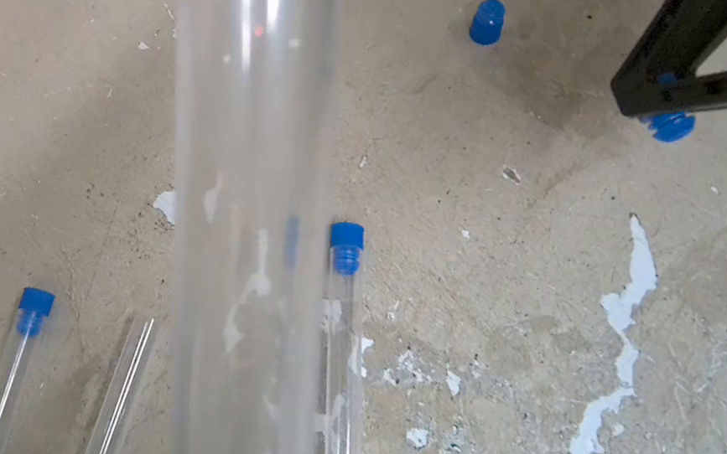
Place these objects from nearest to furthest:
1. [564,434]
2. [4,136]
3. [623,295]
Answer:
1. [564,434]
2. [623,295]
3. [4,136]

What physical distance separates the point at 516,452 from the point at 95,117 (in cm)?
26.8

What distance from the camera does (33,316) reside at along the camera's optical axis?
0.830 feet

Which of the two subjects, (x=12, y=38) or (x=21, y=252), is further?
(x=12, y=38)

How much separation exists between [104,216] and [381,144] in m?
0.154

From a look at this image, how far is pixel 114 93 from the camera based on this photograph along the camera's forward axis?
31.8 cm

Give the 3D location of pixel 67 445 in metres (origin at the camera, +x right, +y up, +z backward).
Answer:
(-0.136, -0.095, -0.243)

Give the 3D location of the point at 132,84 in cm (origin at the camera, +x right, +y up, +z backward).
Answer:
(-14.2, 8.2, -32.0)

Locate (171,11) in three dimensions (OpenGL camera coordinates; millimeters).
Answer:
(-125, 133, -343)

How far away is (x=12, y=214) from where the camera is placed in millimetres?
285

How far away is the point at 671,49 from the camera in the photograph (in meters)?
0.225

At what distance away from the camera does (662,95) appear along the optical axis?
0.741 feet

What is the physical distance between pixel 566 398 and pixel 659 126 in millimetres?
126

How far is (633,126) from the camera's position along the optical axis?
0.314 meters

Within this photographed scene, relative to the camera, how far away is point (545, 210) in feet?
0.969

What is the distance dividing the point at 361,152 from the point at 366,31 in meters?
0.078

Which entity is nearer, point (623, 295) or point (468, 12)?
point (623, 295)

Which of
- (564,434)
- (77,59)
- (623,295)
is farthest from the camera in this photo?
(77,59)

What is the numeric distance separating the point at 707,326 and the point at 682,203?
5.3 centimetres

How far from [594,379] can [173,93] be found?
0.811 feet

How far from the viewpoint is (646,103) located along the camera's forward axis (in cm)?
23.1

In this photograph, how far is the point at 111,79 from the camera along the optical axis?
0.322 meters

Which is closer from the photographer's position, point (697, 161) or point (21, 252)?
point (21, 252)
